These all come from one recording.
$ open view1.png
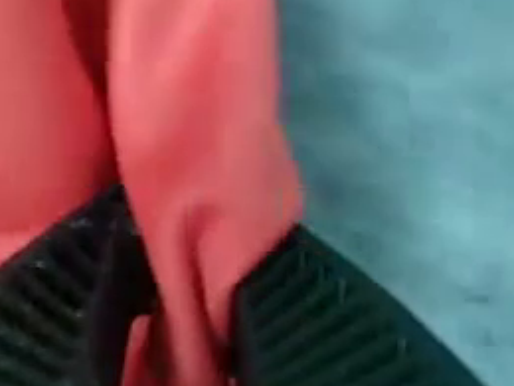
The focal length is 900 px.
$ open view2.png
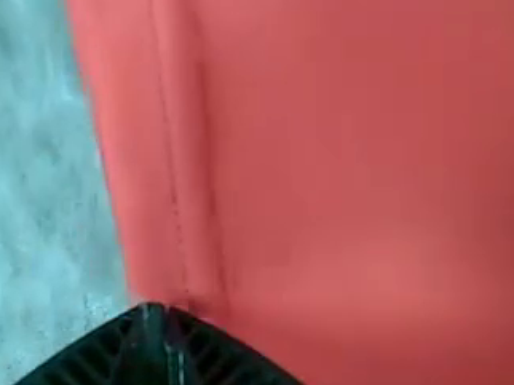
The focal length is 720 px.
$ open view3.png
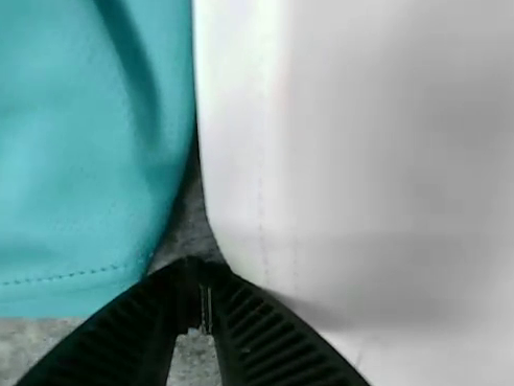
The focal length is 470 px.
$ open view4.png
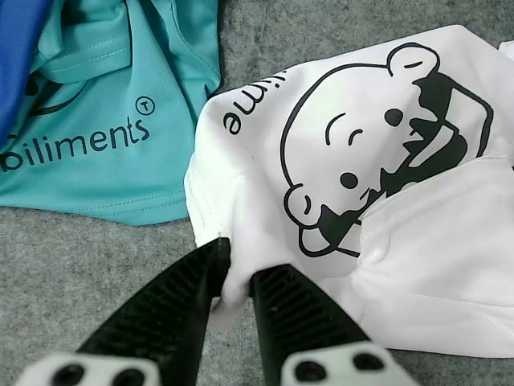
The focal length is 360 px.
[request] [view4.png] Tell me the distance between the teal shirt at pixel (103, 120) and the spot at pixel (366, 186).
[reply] 17.3 centimetres
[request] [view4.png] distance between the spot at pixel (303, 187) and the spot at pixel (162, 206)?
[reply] 9.2 centimetres
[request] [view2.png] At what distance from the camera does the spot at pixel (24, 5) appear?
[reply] 12.3 centimetres
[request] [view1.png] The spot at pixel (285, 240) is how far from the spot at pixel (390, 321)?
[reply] 2.2 centimetres
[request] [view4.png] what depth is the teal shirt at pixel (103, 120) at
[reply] 23.9 centimetres
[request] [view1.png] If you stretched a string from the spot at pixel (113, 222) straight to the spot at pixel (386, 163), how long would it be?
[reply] 5.2 centimetres
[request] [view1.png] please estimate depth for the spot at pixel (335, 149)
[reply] 15.1 centimetres
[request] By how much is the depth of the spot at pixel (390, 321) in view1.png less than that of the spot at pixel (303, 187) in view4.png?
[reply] 11.2 centimetres
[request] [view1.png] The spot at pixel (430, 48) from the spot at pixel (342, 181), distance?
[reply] 2.7 centimetres
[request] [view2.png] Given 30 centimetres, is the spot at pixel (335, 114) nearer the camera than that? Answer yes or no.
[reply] yes
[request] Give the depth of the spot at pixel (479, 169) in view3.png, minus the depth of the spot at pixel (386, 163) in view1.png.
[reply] -3.4 centimetres
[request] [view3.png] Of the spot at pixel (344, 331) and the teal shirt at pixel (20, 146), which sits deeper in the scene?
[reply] the spot at pixel (344, 331)
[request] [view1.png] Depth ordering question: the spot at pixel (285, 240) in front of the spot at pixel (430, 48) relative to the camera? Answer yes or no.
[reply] yes
